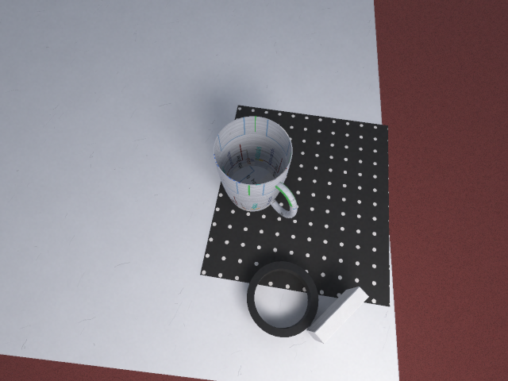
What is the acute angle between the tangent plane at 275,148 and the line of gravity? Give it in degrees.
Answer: 3
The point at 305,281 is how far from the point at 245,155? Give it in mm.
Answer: 209
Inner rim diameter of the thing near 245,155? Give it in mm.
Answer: 96
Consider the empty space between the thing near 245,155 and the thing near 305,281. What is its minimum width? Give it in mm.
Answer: 61
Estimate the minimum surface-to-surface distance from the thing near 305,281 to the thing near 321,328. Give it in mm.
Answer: 4
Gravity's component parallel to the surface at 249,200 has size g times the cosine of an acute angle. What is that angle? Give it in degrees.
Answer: 4
